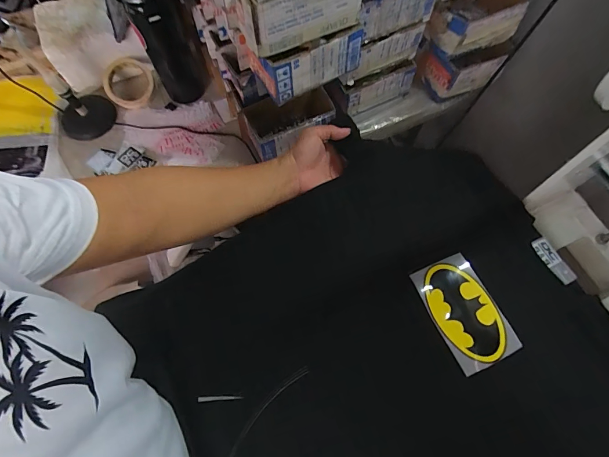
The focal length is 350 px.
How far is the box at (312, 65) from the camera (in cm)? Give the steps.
Edges: (251, 68), (362, 40)
Physical span: about 17.1 cm
Span in the image = sqrt((362 - 251)^2 + (68 - 40)^2) = 114 px
Distance = focal length * physical span / span in the image = 350 * 17.1 / 114 = 52.5 cm
